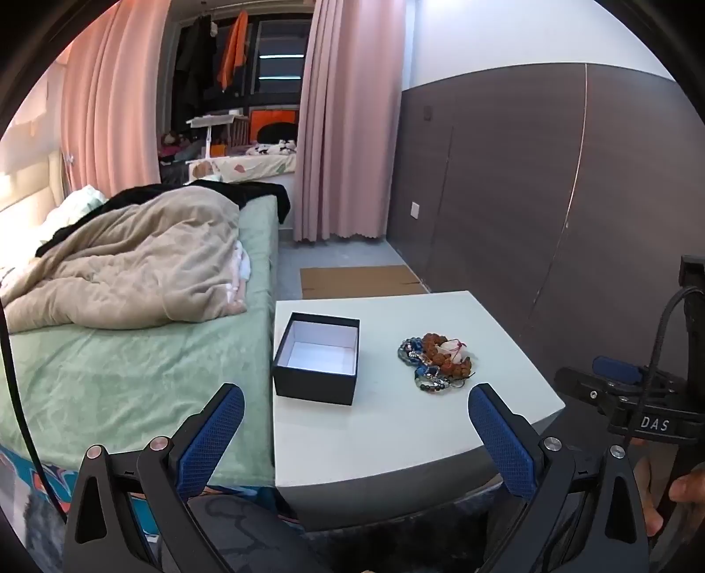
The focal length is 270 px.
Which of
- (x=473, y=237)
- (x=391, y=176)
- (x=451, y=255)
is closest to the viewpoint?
(x=473, y=237)

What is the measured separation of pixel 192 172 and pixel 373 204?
1310 mm

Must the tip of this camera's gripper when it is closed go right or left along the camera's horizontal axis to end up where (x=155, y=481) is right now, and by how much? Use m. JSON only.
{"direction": "left", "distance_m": 0.055}

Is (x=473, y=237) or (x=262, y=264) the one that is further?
(x=473, y=237)

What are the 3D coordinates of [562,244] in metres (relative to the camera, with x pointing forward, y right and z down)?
(0.628, 0.624, -0.187)

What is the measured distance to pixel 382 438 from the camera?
30.6cm

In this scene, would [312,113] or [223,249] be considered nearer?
[223,249]

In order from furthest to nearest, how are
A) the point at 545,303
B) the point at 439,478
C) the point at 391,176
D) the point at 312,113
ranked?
the point at 391,176 > the point at 312,113 > the point at 545,303 > the point at 439,478

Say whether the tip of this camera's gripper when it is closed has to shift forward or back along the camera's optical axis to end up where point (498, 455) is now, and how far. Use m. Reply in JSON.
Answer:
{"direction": "back", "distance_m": 0.050}

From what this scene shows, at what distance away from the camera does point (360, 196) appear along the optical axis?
1795 mm

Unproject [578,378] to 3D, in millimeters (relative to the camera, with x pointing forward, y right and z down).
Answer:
(122, 139, 45)

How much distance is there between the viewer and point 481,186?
96.4 centimetres

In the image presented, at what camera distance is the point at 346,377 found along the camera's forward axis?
1.032 ft

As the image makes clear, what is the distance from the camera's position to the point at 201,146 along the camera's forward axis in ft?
5.67

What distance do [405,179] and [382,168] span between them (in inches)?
6.77

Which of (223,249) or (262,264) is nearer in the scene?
(223,249)

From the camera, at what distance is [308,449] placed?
28.4 centimetres

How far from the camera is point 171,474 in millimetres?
56

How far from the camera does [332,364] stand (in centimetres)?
40.3

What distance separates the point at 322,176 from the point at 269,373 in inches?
61.19

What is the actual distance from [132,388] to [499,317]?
111.8 cm

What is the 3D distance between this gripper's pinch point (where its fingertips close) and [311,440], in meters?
0.21

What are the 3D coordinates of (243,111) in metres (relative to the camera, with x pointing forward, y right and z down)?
(1.988, -1.085, -1.906)

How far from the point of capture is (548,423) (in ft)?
1.11

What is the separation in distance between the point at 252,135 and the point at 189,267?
221.3 cm

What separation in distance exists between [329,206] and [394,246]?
54.8 centimetres

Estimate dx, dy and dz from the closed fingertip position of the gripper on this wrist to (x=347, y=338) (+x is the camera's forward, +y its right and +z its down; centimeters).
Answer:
(29.3, -1.1, 1.6)
